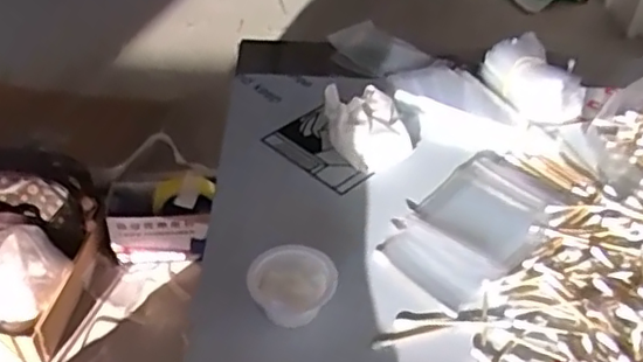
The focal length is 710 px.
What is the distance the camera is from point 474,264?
47.9 centimetres

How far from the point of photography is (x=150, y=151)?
1.15 m

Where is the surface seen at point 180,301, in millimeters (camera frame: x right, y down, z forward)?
(-206, 177, 1031)

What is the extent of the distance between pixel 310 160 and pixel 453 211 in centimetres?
12.0

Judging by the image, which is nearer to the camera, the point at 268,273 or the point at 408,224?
the point at 268,273

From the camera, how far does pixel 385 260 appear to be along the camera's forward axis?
1.596ft

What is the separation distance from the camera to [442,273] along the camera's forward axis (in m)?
0.48

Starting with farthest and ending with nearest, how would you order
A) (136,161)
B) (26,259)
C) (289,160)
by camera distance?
(136,161), (26,259), (289,160)

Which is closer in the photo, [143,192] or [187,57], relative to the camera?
[143,192]

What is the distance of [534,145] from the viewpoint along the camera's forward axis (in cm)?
58.1

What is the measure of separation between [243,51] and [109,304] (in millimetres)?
488

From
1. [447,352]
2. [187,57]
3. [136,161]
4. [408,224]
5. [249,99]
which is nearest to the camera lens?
[447,352]

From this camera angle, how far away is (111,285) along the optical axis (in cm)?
102.4

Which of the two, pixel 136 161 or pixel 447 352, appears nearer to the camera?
pixel 447 352

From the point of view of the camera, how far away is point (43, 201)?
38.19 inches

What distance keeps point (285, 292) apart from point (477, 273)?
13.3cm

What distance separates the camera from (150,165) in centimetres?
114.8

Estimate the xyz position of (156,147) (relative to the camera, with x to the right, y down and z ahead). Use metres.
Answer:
(-0.270, -0.054, 1.152)

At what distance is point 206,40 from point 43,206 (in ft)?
2.27

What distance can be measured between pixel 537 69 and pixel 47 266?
64.5cm

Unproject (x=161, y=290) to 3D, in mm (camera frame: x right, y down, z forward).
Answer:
(-234, 161, 1036)

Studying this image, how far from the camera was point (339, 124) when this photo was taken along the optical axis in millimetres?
552

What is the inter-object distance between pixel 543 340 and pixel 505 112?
0.717 ft
